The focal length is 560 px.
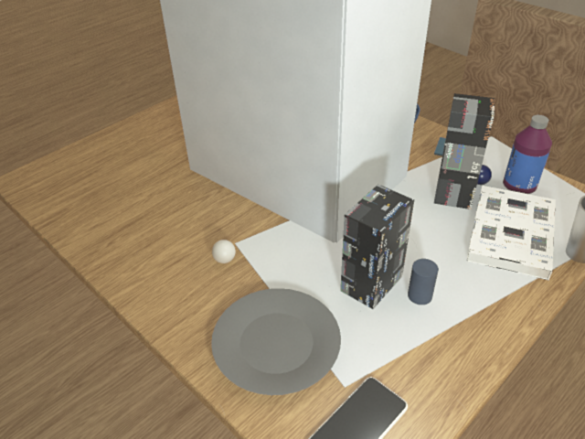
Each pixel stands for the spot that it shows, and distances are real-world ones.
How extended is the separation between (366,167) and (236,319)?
36.4 centimetres

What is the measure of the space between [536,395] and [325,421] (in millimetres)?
1201

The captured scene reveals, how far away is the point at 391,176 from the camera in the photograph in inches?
44.66

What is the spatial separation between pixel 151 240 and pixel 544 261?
2.360 feet

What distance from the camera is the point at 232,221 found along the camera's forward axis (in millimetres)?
1108

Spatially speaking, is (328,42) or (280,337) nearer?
(328,42)

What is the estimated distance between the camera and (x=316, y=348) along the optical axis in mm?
866

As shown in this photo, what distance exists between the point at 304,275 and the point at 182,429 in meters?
0.919

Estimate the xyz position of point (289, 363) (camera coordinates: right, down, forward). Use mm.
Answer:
(-5, 220, 850)

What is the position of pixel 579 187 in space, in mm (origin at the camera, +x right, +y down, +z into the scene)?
(594, -65, 1163)

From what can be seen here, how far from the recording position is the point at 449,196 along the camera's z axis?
110.8 cm

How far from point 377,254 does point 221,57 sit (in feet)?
1.443

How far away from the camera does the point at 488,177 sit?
1.147 m

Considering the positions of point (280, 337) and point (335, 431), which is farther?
point (280, 337)

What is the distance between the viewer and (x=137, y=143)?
4.364 ft

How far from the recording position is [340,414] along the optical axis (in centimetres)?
78.4

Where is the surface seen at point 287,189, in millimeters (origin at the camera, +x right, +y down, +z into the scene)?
(-10, -56, 1055)

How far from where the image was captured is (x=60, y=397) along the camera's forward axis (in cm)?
174.4

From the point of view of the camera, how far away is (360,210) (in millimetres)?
850

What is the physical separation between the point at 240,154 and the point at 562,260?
625mm
